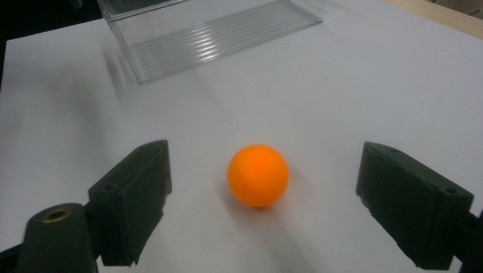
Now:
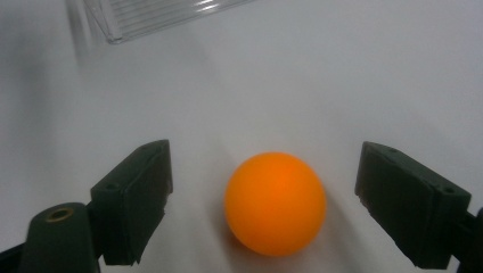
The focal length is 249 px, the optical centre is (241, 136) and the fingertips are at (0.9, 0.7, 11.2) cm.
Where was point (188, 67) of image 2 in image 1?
[198, 99]
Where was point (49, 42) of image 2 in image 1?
[95, 86]
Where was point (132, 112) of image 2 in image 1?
[158, 131]
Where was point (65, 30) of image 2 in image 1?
[106, 77]
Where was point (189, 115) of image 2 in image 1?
[198, 132]
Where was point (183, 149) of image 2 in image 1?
[194, 158]
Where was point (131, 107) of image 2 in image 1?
[157, 128]
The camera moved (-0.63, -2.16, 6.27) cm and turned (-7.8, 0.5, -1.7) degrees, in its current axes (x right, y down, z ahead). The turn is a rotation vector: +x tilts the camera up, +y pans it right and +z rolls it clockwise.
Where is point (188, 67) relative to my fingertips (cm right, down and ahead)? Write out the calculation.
Match in image 1: (198, 99)
Lens distortion: small
With the camera's turn undone = (198, 99) rotated by (7.8, -0.5, 1.7) degrees = (196, 62)
Parallax in x = 196 − 188 = 8 px, too small to triangulate
Depth ≈ 17.7 cm
Right of the camera = (x − centre x) × depth / focal length = (188 − 241) × 17.7 / 249 = -3.8 cm
Down from the camera = (y − centre y) × depth / focal length = (67 − 136) × 17.7 / 249 = -4.9 cm
From the fingertips = (right, down, depth) − fingertips = (-3.8, -4.9, 17.7) − (0.9, 0.7, 11.2) = (-4.7, -5.6, 6.5) cm
If I closed now, would that point be between the fingertips? no
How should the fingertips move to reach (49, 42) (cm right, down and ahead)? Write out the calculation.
Match in image 1: (95, 86)
Lens distortion: small
With the camera's turn undone = (95, 86) rotated by (7.8, -0.5, 1.7) degrees = (88, 45)
Parallax in x = 88 − 49 = 39 px
Pixels from centre = 88 − 241 = -153 px
Depth = (focal length × move right − pixels from centre × move ahead) / parallax = (249 × (-0.63) − (-153) × 6.27) / 39 = (-156.87 − (-959.31)) / 39 = 802.44 / 39 = 20.6 cm
Right of the camera ≈ -16.1 cm
Down from the camera ≈ -7.9 cm
From the fingertips = (right, down, depth) − fingertips = (-16.1, -7.9, 20.6) − (0.9, 0.7, 11.2) = (-17.0, -8.6, 9.4) cm
If I closed now, would that point be between the fingertips? no
